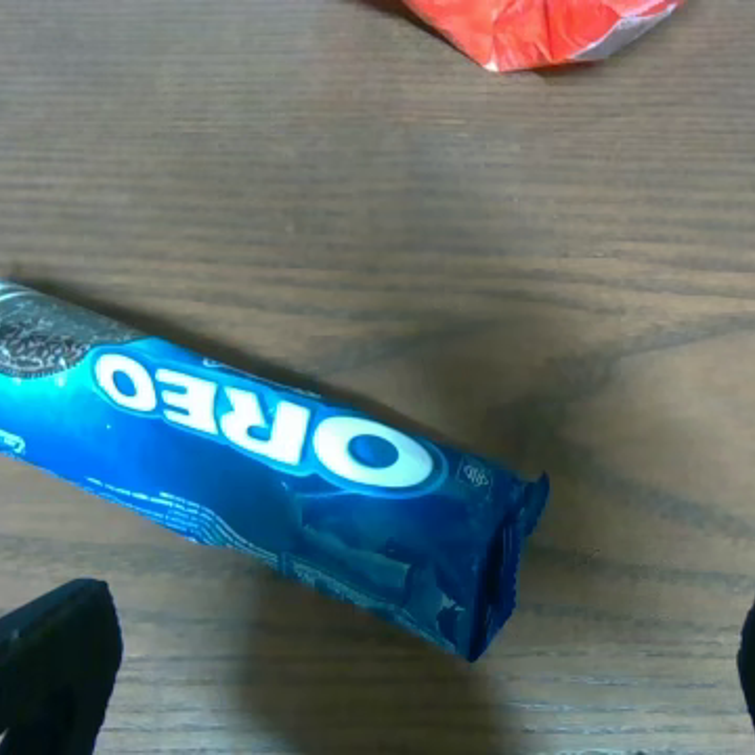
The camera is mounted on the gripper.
If the two objects switched spots, which would shift right in the camera's view, the red packet at pixel (519, 34) or the blue Oreo packet at pixel (380, 514)? the blue Oreo packet
Always grabbing the rightmost remaining item in view, which of the blue Oreo packet at pixel (380, 514) or the red packet at pixel (519, 34) gets picked second? the blue Oreo packet
Advising a photographer using on-camera flash on two matching objects: which risks being underexposed, the red packet at pixel (519, 34) or the blue Oreo packet at pixel (380, 514)? the red packet
Scanning upward from the bottom edge of the image, which of the red packet at pixel (519, 34) or the blue Oreo packet at pixel (380, 514) do you hit last? the red packet
